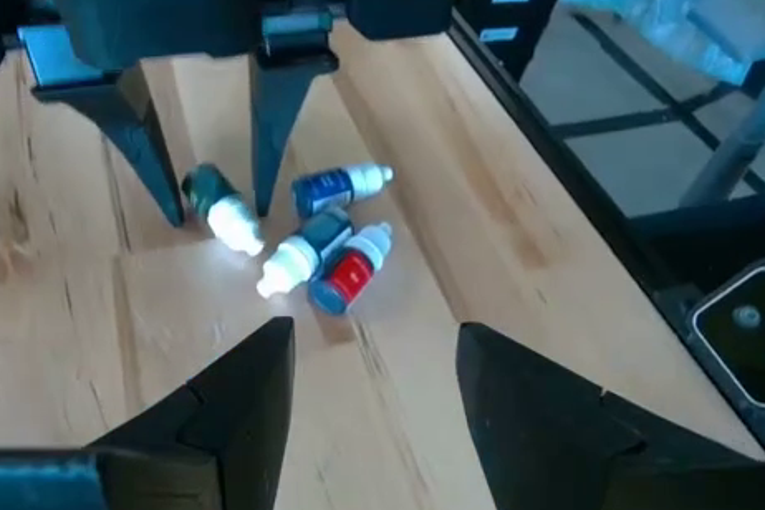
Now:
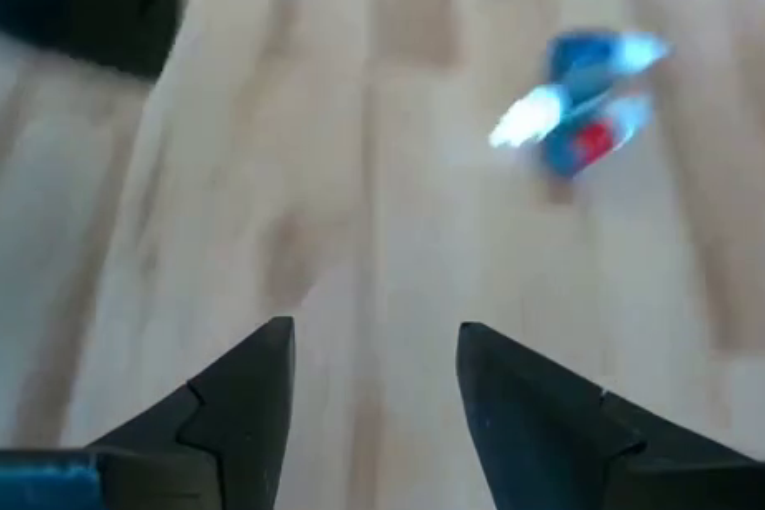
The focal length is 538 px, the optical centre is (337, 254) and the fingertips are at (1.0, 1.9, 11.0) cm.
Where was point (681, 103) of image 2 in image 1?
[420, 215]
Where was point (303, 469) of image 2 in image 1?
out of view
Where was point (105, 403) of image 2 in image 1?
out of view
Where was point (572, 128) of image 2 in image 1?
[326, 266]
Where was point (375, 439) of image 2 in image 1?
out of view
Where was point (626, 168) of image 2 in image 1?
[389, 285]
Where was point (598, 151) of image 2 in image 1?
[357, 284]
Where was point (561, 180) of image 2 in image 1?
[333, 318]
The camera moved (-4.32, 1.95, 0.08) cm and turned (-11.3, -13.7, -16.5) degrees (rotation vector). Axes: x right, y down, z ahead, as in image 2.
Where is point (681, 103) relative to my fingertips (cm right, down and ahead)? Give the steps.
Same point in image 1: (420, 215)
Lens distortion: small
Corrected for the turn = (420, 215) rotated by (11.3, 13.7, 16.5) degrees = (588, 148)
Parallax in x = 588 - 681 = -93 px
Pixels from centre = 588 - 337 = 251 px
Depth = (focal length * move right - pixels from centre * move ahead) / parallax = (538 * (-4.32) - 251 * 0.08) / (-93) = (-2324.16 - 20.08) / (-93) = -2344.24 / (-93) = 25.2 cm
Right of the camera ≈ 16.3 cm
Down from the camera ≈ -7.2 cm
Offset = (right, down, depth) - fingertips = (16.3, -7.2, 25.2) - (1.0, 1.9, 11.0) = (15.3, -9.1, 14.2) cm
Between the fingers? no
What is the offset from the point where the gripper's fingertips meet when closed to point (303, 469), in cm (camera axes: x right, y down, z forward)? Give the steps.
Same point in image 1: out of view, so can't triangulate
Depth by eye ≈ 16.9 cm
Right of the camera = (x - centre x) * depth / focal length = (303 - 337) * 16.9 / 538 = -1.1 cm
Down from the camera = (y - centre y) * depth / focal length = (469 - 254) * 16.9 / 538 = 6.8 cm
Offset = (right, down, depth) - fingertips = (-1.1, 6.8, 16.9) - (1.0, 1.9, 11.0) = (-2.1, 4.9, 5.9) cm
Between the fingers? no
